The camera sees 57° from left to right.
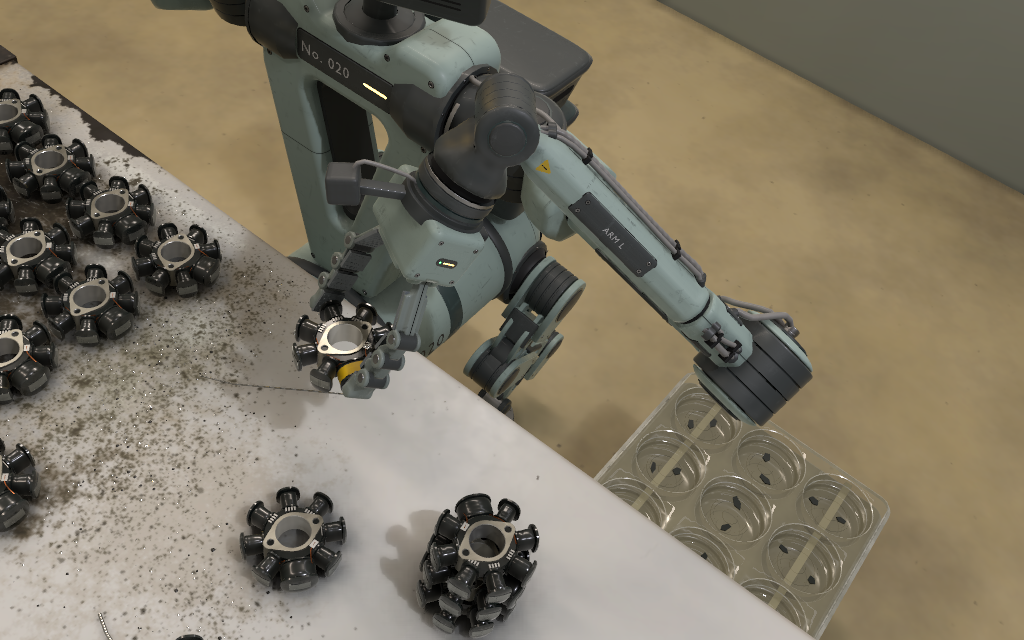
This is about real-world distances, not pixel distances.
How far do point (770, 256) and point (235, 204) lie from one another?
1.27 metres

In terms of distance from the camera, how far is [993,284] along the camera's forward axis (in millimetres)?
2347

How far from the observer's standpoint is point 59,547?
769mm

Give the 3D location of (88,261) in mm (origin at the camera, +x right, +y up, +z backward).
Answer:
(-437, 60, -964)

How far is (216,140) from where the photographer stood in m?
2.23

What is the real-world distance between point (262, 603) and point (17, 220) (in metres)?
0.51

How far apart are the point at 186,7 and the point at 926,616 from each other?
5.220 feet

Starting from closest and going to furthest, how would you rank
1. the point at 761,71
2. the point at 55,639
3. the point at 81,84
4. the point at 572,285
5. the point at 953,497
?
the point at 55,639 → the point at 572,285 → the point at 953,497 → the point at 81,84 → the point at 761,71

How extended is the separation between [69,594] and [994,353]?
207.3 centimetres

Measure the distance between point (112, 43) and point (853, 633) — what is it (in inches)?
86.27

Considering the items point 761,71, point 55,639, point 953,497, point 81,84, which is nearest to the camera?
point 55,639

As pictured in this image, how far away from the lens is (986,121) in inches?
100.99

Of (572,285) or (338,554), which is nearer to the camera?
(338,554)

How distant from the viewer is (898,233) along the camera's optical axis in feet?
7.93

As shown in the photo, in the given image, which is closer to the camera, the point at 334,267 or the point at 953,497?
the point at 334,267

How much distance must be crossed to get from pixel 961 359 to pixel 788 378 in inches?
61.56

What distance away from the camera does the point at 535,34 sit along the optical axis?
51.51 inches

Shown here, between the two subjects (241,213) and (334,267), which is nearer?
(334,267)

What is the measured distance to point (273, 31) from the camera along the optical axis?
1065 mm

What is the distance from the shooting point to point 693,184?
2.41m

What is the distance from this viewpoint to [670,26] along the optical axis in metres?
2.88

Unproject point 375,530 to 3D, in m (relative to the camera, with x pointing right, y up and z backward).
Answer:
(-0.120, -0.185, -0.824)

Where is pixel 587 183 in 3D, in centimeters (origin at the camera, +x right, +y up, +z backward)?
(5.6, 10.2, -69.9)
